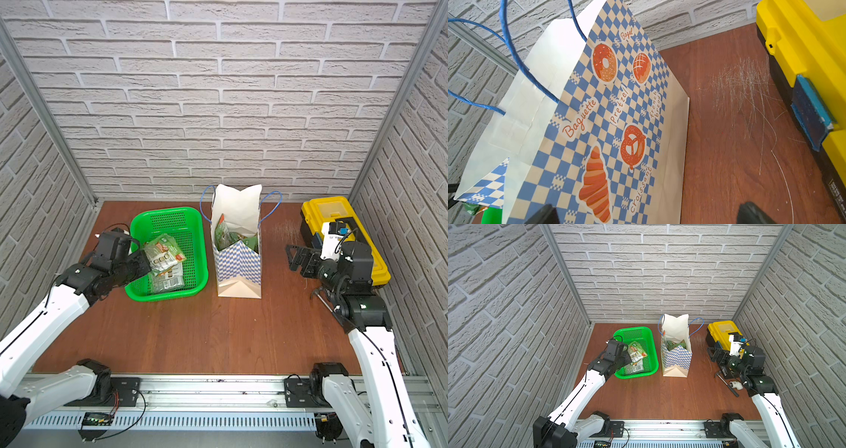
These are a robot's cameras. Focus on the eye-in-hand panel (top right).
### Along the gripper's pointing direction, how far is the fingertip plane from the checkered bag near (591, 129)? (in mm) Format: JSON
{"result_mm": 114}

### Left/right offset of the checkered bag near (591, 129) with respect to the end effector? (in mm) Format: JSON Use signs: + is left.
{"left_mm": 65}

